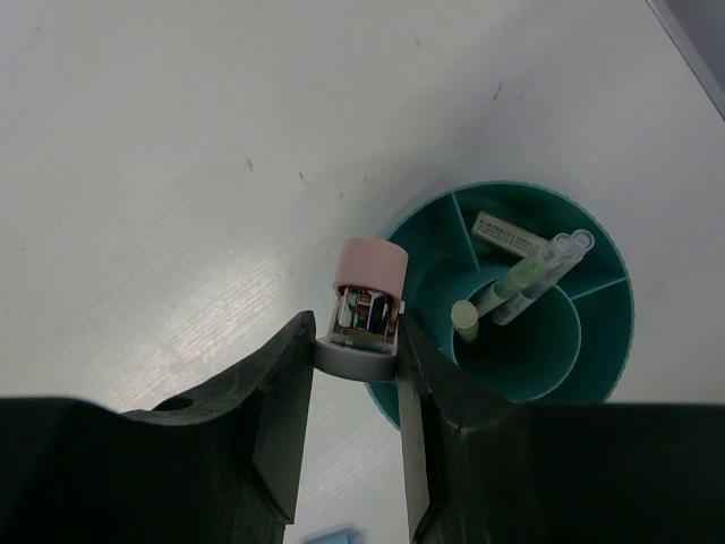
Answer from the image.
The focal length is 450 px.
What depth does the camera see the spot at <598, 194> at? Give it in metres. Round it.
0.32 metres
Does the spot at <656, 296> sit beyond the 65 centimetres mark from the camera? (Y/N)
N
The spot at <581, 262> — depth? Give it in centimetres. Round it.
25 centimetres
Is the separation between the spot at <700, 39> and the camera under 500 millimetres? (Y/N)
Y
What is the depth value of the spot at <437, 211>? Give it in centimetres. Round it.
24 centimetres
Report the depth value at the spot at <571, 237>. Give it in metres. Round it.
0.16 metres
